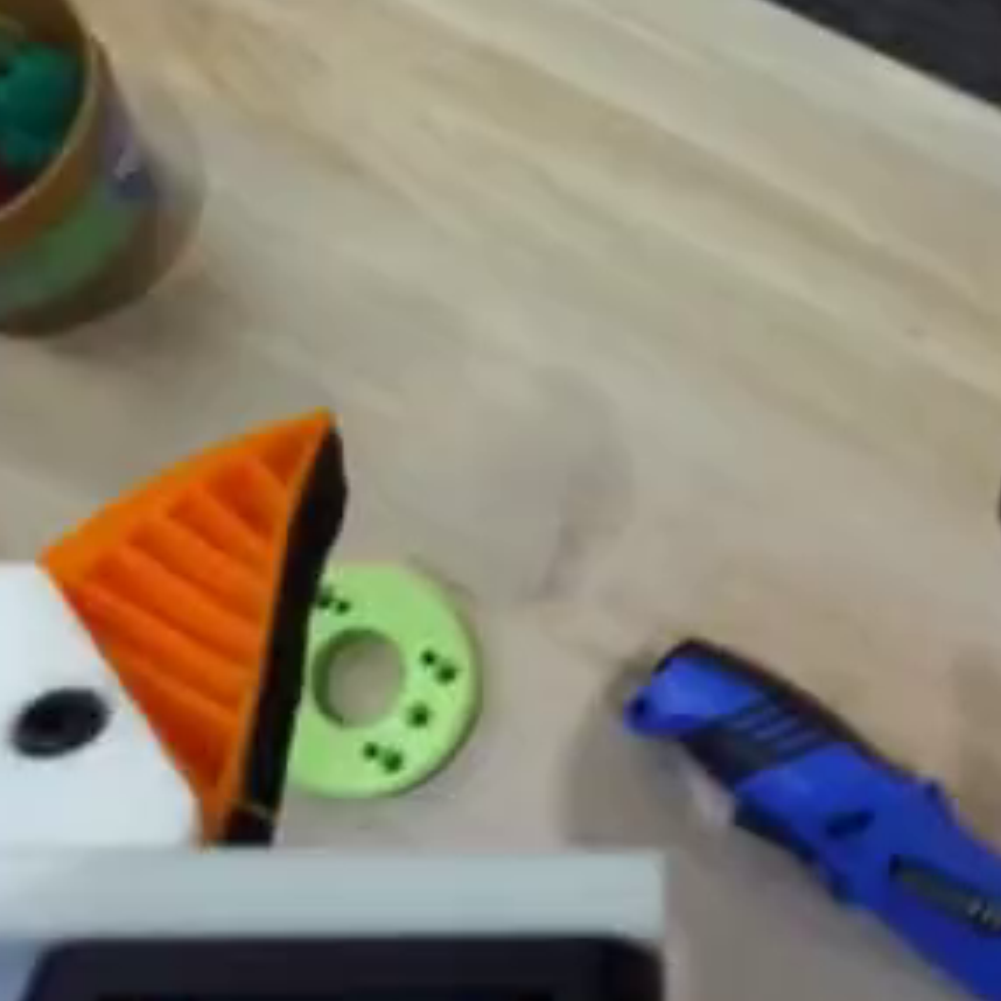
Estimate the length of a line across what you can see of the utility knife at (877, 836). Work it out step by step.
Actual size ≈ 5.2 cm
Edges: (834, 897), (920, 778)
Size in pixels = √((920 - 834)² + (897 - 778)²) = 147 px
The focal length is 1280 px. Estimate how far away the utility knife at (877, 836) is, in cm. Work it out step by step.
Depth = focal length · actual size / size in pixels = 1280 · 5.2 / 147 = 45.3 cm
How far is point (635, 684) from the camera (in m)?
0.510
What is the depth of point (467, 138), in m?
0.593
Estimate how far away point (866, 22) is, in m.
1.644
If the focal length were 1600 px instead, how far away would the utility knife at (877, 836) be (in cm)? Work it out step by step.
Depth = focal length · actual size / size in pixels = 1600 · 5.2 / 147 = 56.6 cm
